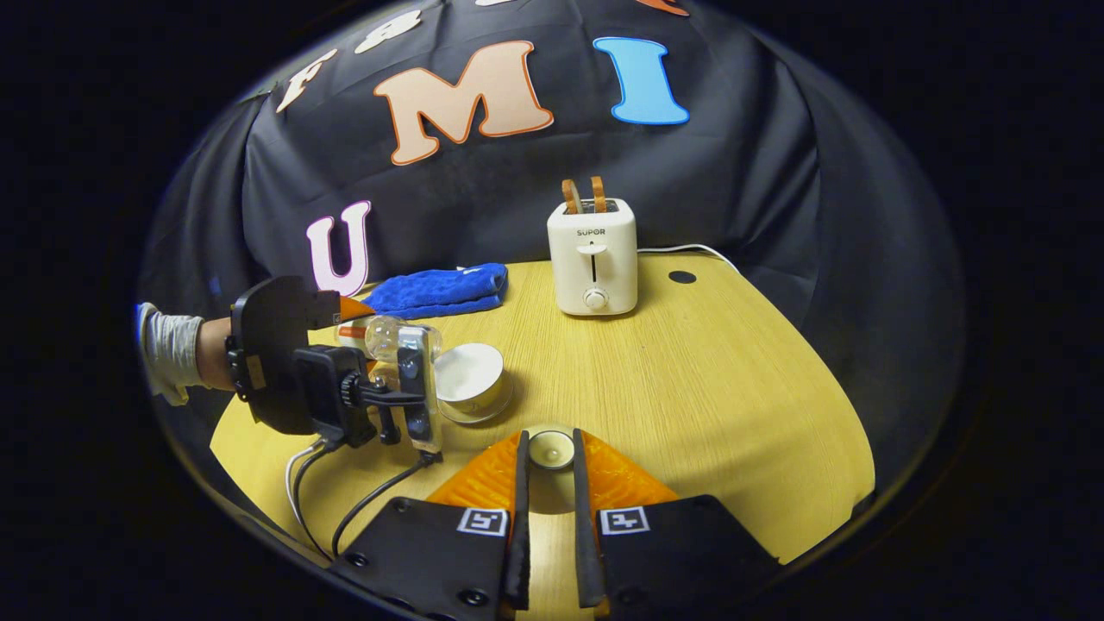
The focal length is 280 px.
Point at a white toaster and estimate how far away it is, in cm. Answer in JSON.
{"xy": [592, 234], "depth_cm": 34.2}
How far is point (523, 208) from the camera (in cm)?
58.1
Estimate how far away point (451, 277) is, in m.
0.60
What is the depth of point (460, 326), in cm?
45.9
